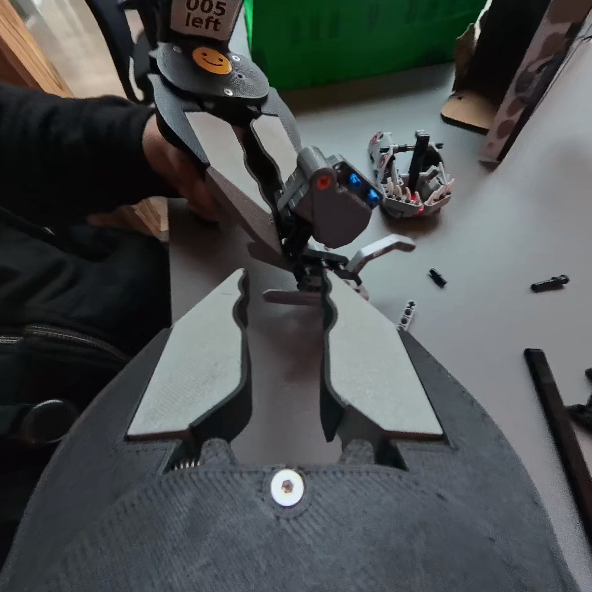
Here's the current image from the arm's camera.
Looking at this photo, what's the depth of the grey table @ (x=490, y=325) (cm)? Answer in JSON.
=> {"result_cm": 20.9}
What's the camera depth reading for the green bin @ (x=366, y=24) (cm)? Answer in JSON.
=> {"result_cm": 33.5}
Quick one: depth of point (x=464, y=88) (cm)? Answer in JSON.
=> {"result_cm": 35.5}
Depth to point (x=484, y=392), please. I need it in cm. Answer in JSON.
=> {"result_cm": 18.7}
What is the depth value of point (x=431, y=413) (cm)? Answer in JSON.
=> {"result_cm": 6.8}
